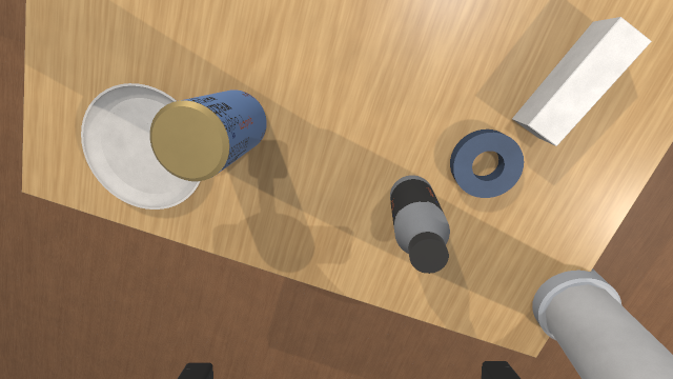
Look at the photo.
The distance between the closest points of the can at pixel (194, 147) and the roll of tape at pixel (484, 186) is 8.0 inches.
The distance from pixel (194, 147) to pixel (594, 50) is 13.6 inches.
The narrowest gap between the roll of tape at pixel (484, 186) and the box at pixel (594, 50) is 0.6 inches.
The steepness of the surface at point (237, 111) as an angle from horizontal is 90 deg.
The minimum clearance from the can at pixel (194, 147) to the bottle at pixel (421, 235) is 6.0 inches.
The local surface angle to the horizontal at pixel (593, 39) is 89 deg.
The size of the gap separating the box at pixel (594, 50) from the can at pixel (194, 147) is 10.1 inches.
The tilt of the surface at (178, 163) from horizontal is 0 deg.
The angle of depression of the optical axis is 71 deg.
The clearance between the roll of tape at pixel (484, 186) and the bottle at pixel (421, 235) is 1.0 inches.
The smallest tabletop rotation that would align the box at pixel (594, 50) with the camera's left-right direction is 56 deg.
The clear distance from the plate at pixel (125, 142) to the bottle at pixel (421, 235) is 8.2 inches.
